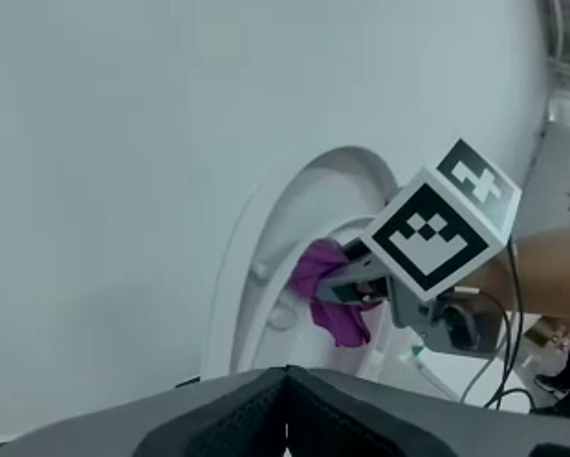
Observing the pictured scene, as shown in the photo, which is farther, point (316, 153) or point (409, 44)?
point (409, 44)

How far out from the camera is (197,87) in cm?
47.8

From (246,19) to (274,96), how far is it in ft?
0.568

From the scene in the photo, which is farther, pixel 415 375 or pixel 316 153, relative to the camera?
pixel 415 375

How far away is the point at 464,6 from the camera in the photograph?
2.749 ft

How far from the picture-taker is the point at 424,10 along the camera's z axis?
2.380 feet

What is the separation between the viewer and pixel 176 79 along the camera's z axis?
0.451 m

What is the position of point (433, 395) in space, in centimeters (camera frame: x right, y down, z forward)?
(49.0, 54.7, 77.0)

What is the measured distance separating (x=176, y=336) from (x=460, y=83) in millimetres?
1471

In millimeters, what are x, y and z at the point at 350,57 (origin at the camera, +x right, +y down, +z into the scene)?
(176, -449, 654)

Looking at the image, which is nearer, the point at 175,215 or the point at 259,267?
the point at 259,267

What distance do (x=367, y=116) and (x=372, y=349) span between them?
2.110ft

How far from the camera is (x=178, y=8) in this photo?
0.387m

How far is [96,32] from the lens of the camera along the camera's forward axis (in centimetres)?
33.2

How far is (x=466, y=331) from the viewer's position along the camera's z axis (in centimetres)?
20.0

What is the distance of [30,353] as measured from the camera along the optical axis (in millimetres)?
476

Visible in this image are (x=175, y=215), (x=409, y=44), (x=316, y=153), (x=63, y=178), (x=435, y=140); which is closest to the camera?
(x=316, y=153)

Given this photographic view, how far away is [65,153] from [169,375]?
697mm

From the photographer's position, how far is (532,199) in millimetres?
3461

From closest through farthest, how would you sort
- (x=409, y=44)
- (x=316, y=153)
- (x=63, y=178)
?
(x=316, y=153) < (x=63, y=178) < (x=409, y=44)

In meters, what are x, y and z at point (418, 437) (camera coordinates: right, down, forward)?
(0.034, 0.053, 0.057)

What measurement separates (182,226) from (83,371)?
1.571 feet

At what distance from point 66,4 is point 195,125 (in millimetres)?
309
